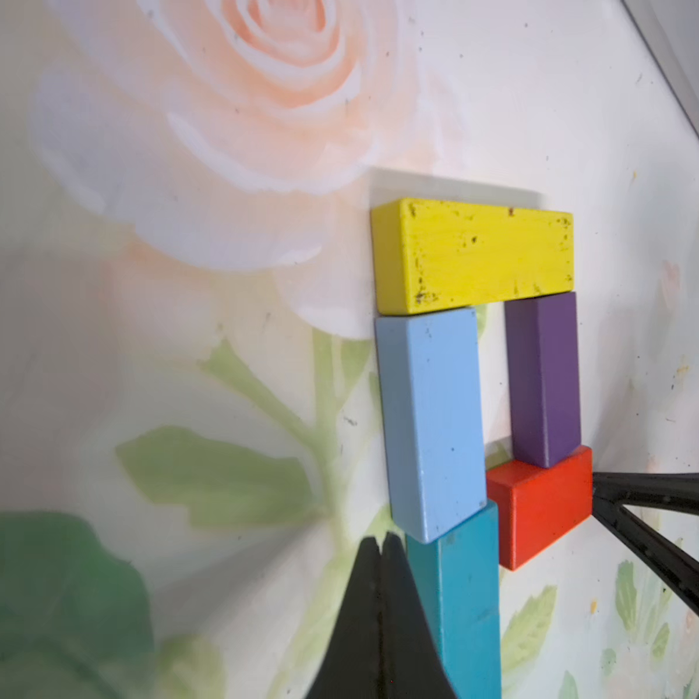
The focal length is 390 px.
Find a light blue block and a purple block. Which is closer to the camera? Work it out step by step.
Light blue block: at (425, 345), depth ≈ 10.9 cm
Purple block: at (542, 341), depth ≈ 14.6 cm
Comparison: 10.9 < 14.6
Closer: light blue block
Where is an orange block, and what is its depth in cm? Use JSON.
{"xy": [542, 498], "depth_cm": 15.0}
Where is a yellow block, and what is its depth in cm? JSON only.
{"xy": [456, 256], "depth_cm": 11.6}
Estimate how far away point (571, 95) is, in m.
0.18
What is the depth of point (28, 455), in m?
0.07
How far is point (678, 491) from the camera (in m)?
0.18
